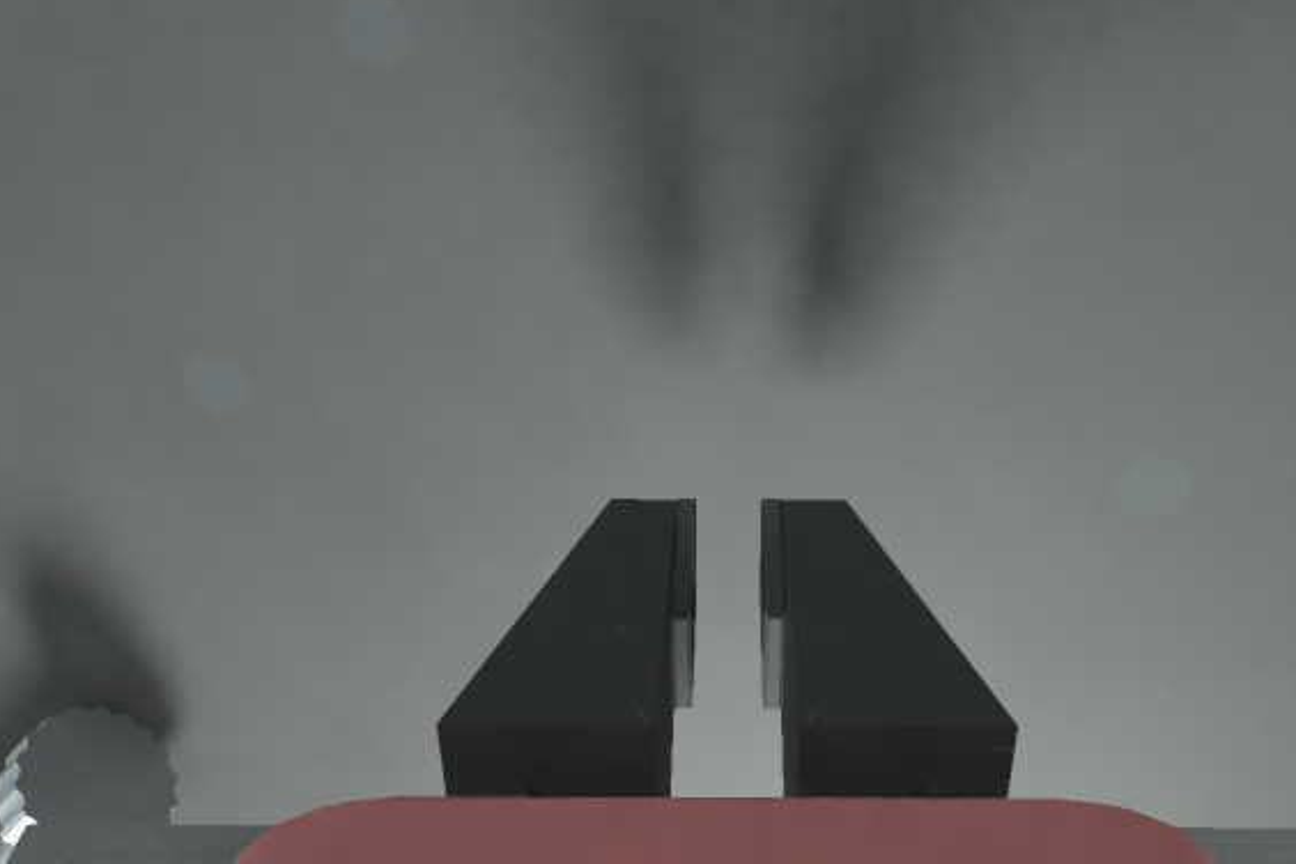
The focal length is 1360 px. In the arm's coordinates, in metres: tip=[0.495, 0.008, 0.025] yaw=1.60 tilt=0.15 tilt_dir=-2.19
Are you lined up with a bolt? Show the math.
Bolt: at (81, 777)
Going straight down, the gripper lands at: (745, 466)
Offset right in the image ~ -0.094 m
Offset up in the image ~ -0.050 m
Image right, in the arm's axes = (cos(yaw), sin(yaw)) = (cos(1.60), sin(1.60)) = (-0.029, 1.000)
Image up, in the arm's axes = (-sin(yaw), cos(yaw)) = (-1.000, -0.029)
Move = offset right * image right + offset up * image up = -0.094 * (-0.029, 1.000) + (-0.050) * (-1.000, -0.029) = (0.053, -0.093) m
Target = tip + move = (0.495, 0.008) + (0.053, -0.093) = (0.548, -0.085) m
Distance to move = sqrt(0.053**2 + (-0.093)**2) = 0.107 m
Lined up (within 0.02 m)? 0.107 >= 0.02, so no
